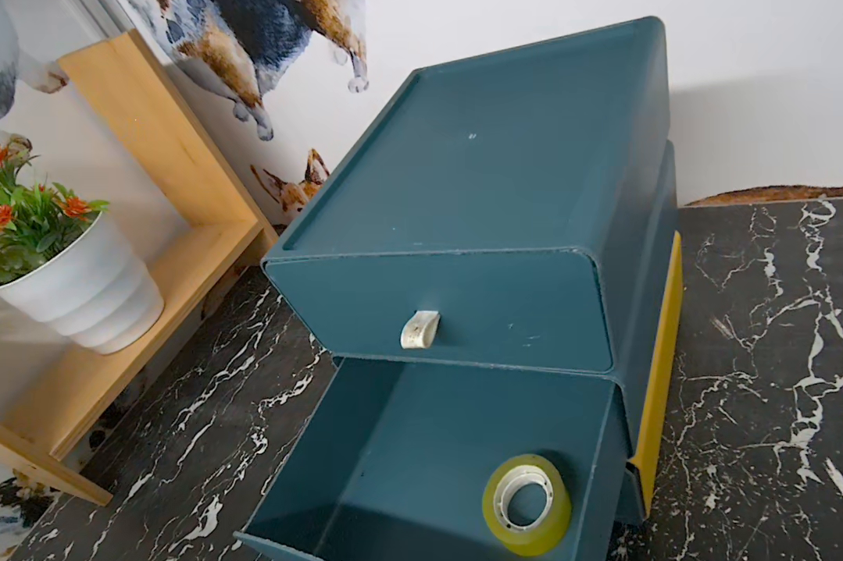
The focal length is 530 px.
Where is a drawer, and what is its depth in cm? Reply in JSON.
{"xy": [369, 521], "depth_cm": 33.9}
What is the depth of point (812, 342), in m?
0.400
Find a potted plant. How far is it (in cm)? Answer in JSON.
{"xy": [31, 245], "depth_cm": 53.7}
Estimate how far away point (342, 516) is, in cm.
34.8
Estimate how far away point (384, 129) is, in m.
0.355
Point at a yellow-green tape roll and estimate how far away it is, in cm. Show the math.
Position in the image: (526, 469)
Edges: (488, 525), (565, 487)
Span in the image = sqrt((565 - 488)**2 + (525 - 487)**2) = 86 px
Physical span ~ 4.7 cm
Depth = focal length * physical span / span in the image = 530 * 4.7 / 86 = 29.0 cm
